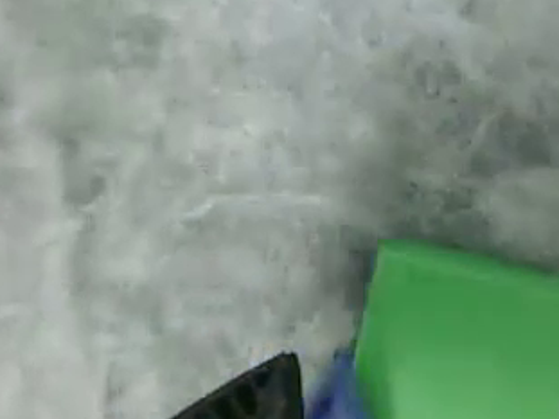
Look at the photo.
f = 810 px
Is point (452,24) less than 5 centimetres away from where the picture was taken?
No.
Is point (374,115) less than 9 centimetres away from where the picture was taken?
No.
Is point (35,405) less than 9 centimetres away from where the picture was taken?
No.
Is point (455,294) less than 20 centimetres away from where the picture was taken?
Yes.
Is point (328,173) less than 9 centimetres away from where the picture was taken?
No.
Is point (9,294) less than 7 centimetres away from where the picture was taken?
No.
